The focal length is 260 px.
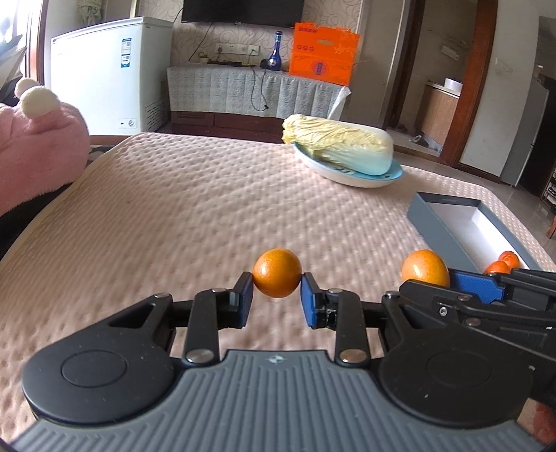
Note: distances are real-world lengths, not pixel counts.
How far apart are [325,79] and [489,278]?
5.566 ft

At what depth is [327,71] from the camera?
147.7cm

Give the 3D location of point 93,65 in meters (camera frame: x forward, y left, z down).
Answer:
(1.148, 1.193, -0.994)

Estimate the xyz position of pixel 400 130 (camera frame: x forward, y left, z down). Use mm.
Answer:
(3078, -1656, -1185)

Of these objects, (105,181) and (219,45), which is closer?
(105,181)

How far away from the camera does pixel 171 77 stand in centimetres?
147.7

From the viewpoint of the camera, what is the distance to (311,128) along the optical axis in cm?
42.1

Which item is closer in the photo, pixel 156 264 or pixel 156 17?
pixel 156 264

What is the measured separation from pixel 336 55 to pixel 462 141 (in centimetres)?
171.2

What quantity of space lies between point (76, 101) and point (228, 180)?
5.887 feet

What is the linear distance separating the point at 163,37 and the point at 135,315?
2.02 meters

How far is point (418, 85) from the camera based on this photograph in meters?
2.83

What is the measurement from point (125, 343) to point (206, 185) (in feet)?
1.00

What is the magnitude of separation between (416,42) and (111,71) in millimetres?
3452

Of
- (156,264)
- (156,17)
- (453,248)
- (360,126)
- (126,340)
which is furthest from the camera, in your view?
(156,17)

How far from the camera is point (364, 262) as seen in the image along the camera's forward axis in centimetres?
27.0

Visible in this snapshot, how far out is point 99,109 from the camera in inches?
53.08

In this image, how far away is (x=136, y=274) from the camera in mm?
208

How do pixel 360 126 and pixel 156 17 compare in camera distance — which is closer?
pixel 360 126

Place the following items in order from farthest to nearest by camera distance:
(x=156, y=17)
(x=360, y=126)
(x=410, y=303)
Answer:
(x=156, y=17)
(x=360, y=126)
(x=410, y=303)

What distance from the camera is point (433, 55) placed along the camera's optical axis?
2.54m

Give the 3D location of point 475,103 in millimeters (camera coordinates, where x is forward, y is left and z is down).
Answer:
(1820, -1965, -1142)

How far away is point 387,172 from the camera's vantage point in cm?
44.1
